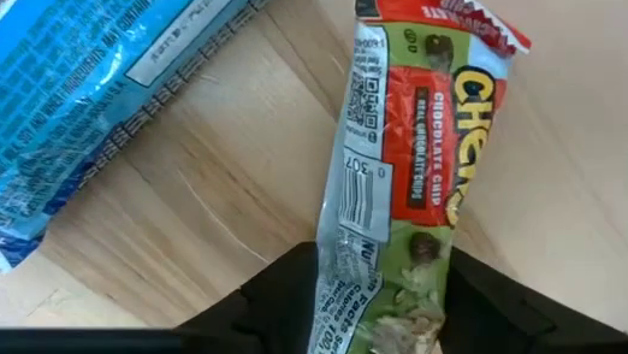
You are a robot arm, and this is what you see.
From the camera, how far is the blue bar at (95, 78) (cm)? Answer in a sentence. From the lens, the blue bar at (95, 78) is about 8.3 cm away.
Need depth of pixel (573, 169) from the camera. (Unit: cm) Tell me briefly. Pixel (573, 169) is at a depth of 10.2 cm.
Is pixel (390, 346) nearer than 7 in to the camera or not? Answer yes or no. Yes.
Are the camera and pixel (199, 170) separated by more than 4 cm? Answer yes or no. Yes.
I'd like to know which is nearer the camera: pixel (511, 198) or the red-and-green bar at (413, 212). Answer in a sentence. Between pixel (511, 198) and the red-and-green bar at (413, 212), the one closer to the camera is the red-and-green bar at (413, 212).
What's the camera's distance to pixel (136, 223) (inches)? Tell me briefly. Pixel (136, 223) has a depth from the camera of 4.3 in.
